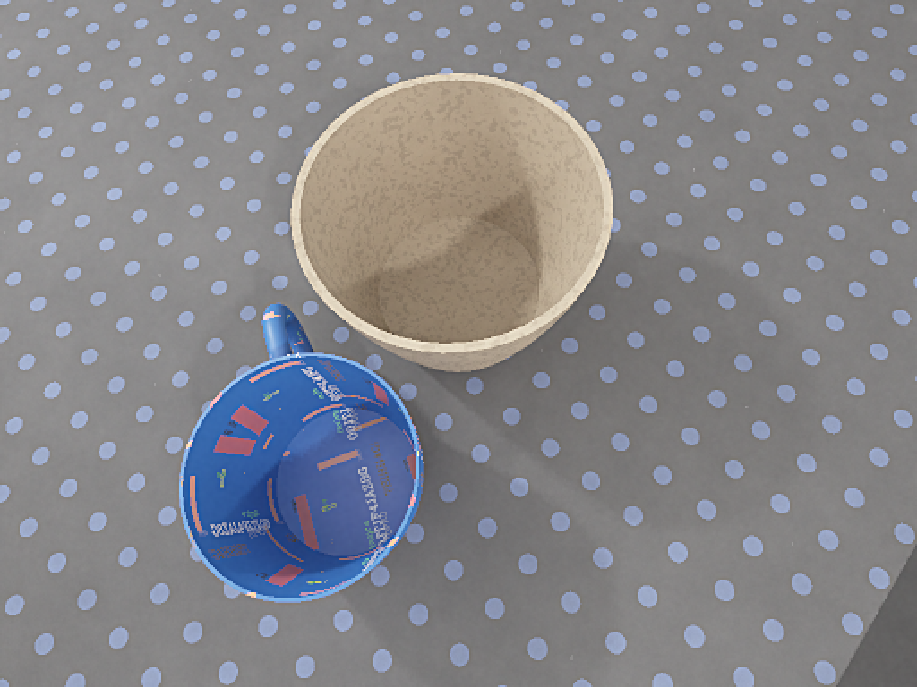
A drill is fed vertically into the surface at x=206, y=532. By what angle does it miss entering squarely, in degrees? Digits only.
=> 88
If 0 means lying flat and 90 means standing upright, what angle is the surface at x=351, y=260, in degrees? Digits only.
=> 78
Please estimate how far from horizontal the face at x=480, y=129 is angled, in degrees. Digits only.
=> 81
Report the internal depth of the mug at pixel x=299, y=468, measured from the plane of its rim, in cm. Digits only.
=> 7.6
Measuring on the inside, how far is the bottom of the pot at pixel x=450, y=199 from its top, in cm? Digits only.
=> 9.0
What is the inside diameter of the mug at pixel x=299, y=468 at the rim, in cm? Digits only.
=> 9.3
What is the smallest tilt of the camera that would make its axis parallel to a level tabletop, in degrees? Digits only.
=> 72
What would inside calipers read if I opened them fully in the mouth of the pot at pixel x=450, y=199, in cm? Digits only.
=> 12.8
